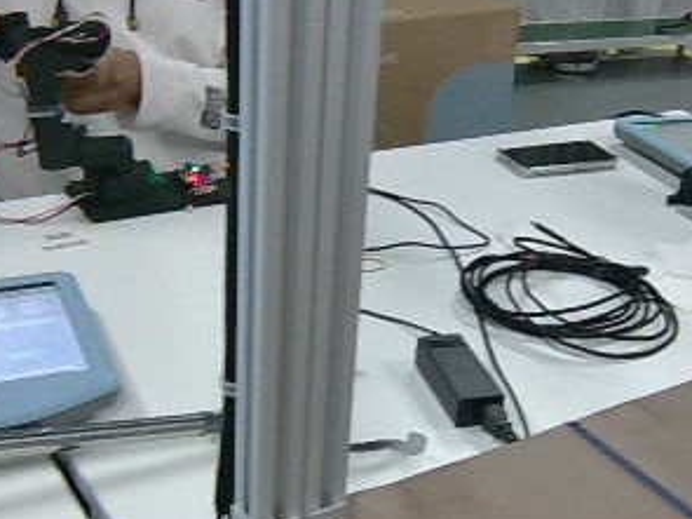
pixel (547, 212) range from camera (inches)	53
camera depth of pixel (611, 282) (inches)	46
camera-to-pixel (275, 24) distance (inches)	20
distance to pixel (132, 62) minus distance to pixel (449, 292) (inches)	12
